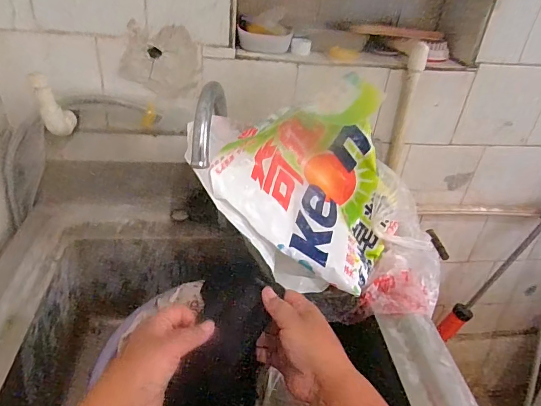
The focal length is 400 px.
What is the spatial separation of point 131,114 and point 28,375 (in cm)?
39.7

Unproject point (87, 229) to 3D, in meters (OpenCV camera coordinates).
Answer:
(-0.292, 0.042, 0.639)

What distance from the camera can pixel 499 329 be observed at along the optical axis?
107.0 cm

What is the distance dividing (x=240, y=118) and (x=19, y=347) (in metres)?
0.438

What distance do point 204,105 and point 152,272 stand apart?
358 mm

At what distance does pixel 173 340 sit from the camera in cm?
38.1

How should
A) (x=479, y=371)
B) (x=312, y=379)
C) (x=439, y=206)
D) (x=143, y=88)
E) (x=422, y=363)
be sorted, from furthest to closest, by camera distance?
1. (x=479, y=371)
2. (x=439, y=206)
3. (x=143, y=88)
4. (x=422, y=363)
5. (x=312, y=379)

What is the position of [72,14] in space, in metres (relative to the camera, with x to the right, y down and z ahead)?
(-0.279, -0.265, 0.564)

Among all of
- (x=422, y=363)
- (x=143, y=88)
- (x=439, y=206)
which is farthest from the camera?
(x=439, y=206)

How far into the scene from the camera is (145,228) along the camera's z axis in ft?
2.166

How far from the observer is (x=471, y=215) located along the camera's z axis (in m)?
0.817

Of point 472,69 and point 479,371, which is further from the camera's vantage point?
point 479,371

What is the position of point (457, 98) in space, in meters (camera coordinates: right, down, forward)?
(0.318, -0.177, 0.678)

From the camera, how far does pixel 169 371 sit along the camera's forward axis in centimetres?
36.7

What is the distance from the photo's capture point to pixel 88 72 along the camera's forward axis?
0.603 m

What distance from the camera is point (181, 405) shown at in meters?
0.500

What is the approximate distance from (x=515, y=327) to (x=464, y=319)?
0.254 m

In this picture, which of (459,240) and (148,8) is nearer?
(148,8)

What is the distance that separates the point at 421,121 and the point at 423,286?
0.929 feet

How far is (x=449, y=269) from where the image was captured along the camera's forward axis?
91.3 centimetres

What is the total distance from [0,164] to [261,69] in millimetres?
427

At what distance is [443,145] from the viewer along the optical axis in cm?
73.2

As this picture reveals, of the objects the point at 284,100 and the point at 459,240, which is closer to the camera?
the point at 284,100
